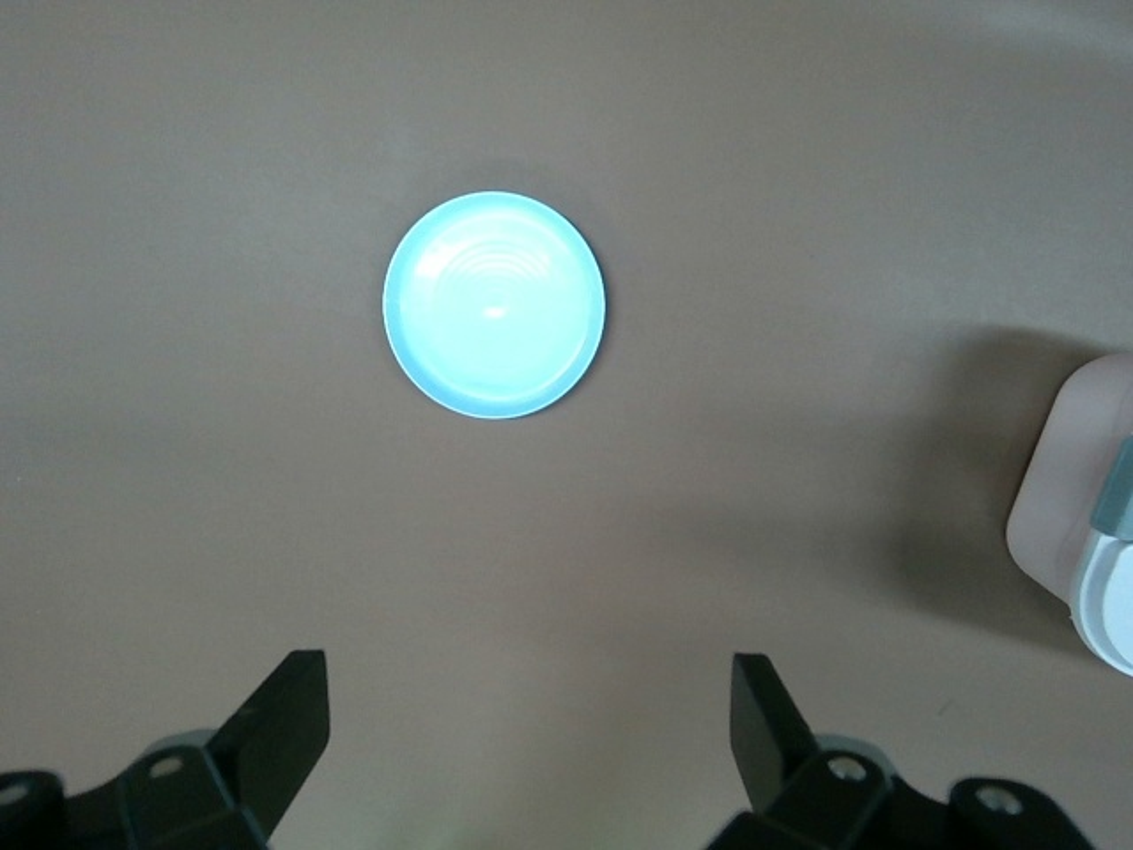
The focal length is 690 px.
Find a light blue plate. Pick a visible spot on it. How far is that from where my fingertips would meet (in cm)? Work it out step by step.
Where the fingertips would meet: at (529, 692), depth ≈ 16.4 cm
Light blue plate: at (493, 305), depth ≈ 57.7 cm
Ahead = object depth − fingertip depth = 57.7 − 16.4 = 41.3 cm
Right of the fingertips ≈ -5.6 cm
Down from the fingertips ≈ -16.9 cm
Total distance = √(ahead² + right² + down²) = √(41.3² + (-5.6)² + (-16.9)²) = 45.0 cm
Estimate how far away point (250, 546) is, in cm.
63.3
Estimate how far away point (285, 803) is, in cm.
12.9
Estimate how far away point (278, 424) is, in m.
0.612
